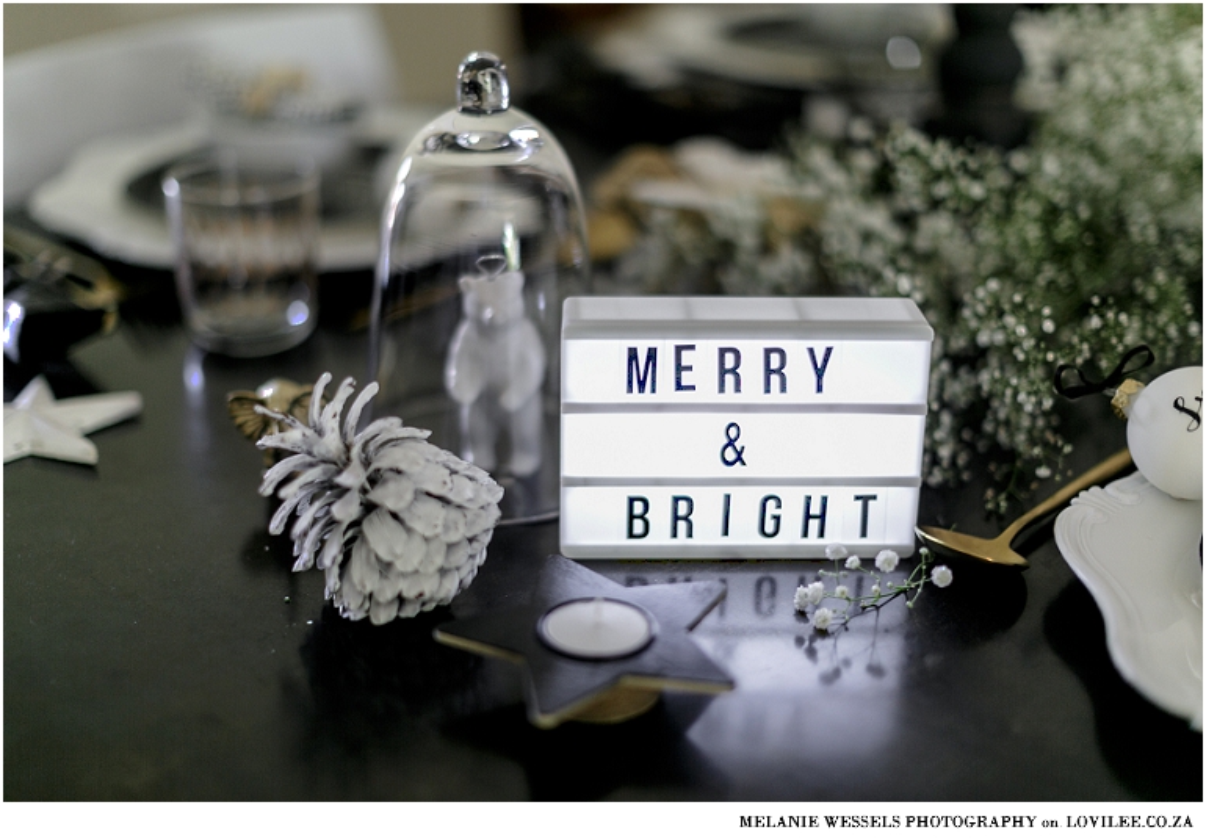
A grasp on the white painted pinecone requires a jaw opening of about 61 mm.
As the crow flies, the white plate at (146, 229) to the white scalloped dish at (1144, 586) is 590 mm.
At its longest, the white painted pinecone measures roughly 101 mm.
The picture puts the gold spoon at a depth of 687 mm.
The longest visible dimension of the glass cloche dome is 205 mm.
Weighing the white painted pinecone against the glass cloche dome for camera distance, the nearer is the white painted pinecone.
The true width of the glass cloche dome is 93 mm.
